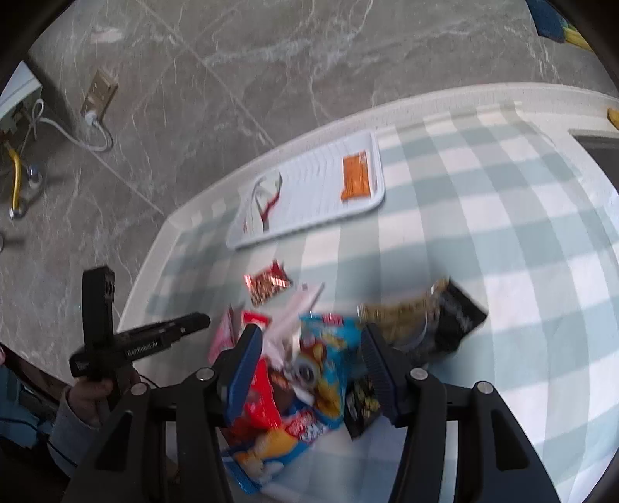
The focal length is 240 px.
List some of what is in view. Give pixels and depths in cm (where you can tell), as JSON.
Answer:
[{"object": "black packet", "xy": [452, 320]}, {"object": "blue bag", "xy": [329, 364], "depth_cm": 17.6}]

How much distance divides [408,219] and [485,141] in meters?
0.192

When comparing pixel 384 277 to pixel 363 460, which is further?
pixel 384 277

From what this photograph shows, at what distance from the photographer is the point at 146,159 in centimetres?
46.4

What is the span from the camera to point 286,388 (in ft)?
0.648

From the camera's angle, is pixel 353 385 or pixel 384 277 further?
pixel 384 277

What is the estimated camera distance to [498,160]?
22.1cm

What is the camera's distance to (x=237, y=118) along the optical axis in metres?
0.379

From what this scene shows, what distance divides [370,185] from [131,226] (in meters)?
0.657

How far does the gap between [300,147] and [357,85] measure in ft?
0.540

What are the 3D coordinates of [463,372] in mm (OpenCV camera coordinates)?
(125, 86, 150)

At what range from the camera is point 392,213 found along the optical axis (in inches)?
10.80

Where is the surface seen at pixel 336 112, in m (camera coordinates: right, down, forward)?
(0.046, -0.274, 0.357)

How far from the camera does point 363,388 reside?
162 mm

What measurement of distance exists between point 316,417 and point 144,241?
2.241 feet

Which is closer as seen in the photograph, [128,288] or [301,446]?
[301,446]

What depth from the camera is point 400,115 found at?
1.061 ft

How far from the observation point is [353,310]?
0.237 meters
